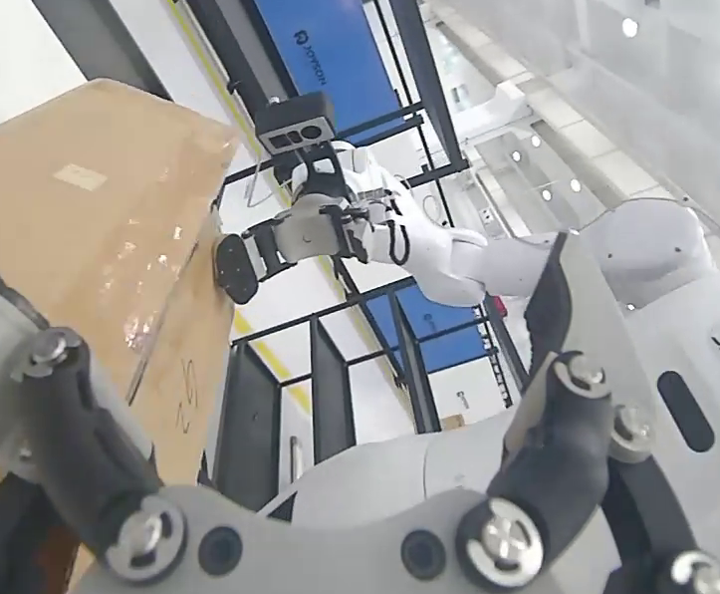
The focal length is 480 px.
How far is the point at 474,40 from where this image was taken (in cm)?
555.8

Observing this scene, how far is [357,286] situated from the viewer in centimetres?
394.7

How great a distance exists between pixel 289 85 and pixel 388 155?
2.281m

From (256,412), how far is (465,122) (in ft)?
14.365

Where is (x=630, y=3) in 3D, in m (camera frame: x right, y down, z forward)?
(2.499, -2.643, 4.055)

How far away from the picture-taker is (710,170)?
417.8cm

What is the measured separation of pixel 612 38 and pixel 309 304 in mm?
3948

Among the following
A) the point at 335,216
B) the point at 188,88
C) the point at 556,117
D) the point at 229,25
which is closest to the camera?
the point at 335,216

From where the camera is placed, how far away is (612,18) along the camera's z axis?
424.7 cm

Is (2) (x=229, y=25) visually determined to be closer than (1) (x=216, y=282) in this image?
No

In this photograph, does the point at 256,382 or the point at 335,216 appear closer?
the point at 335,216

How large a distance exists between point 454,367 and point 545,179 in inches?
92.77

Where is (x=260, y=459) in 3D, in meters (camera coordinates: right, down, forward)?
(-0.381, 0.615, 1.905)

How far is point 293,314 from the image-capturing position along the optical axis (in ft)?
9.418

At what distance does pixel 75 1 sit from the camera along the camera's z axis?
3.017 ft

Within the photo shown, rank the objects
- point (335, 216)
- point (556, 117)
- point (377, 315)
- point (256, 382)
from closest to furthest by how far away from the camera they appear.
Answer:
point (335, 216), point (256, 382), point (377, 315), point (556, 117)

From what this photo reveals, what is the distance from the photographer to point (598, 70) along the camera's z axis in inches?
180.46

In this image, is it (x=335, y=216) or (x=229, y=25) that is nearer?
(x=335, y=216)

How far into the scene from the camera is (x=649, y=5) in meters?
3.884

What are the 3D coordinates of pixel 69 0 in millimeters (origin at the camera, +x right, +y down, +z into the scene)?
(-641, -644, 900)

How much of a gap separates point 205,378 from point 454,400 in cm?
408.6

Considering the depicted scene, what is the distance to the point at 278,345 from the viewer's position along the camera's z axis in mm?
2475

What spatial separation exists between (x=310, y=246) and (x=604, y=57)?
5403 mm
